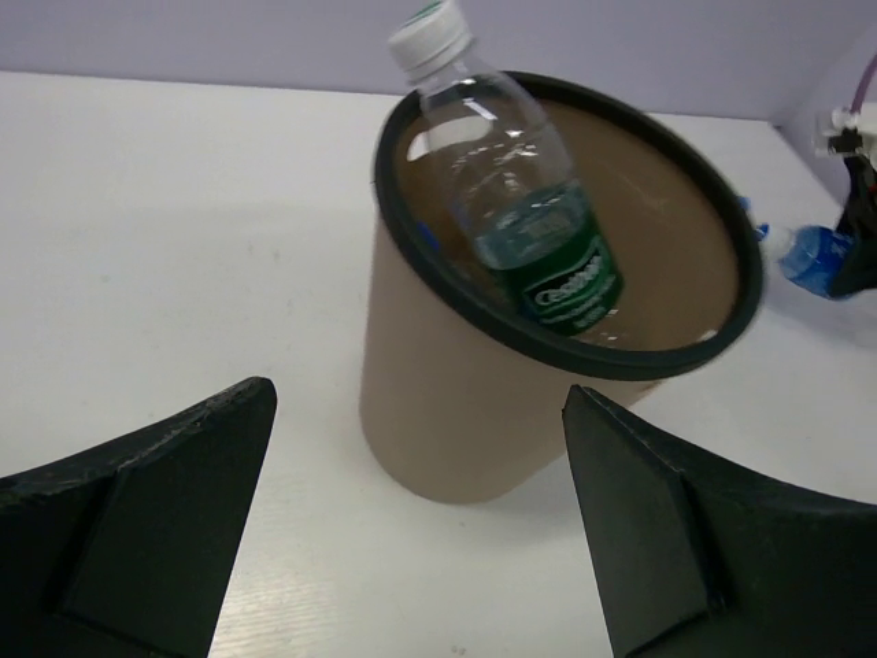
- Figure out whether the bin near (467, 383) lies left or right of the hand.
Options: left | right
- right
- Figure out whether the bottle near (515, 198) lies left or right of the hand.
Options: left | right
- right
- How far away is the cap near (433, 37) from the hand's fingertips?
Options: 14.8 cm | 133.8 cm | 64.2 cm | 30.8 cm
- 14.8 cm
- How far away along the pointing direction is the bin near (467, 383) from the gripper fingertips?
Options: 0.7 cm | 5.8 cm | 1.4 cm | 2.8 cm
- 5.8 cm
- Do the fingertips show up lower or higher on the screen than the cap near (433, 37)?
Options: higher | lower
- lower
